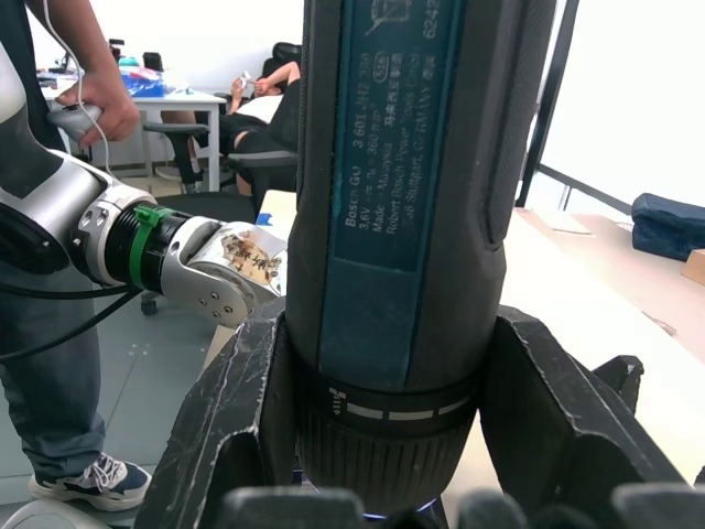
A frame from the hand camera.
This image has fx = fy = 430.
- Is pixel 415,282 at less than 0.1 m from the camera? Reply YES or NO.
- YES.
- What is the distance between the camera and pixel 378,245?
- 0.063 m.
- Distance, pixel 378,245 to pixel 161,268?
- 0.220 m.
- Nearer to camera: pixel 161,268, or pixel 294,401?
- Pixel 294,401.
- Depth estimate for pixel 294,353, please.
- 0.078 m.
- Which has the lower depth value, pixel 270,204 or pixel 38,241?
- Pixel 38,241.
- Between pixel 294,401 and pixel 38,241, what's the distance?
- 0.255 m.
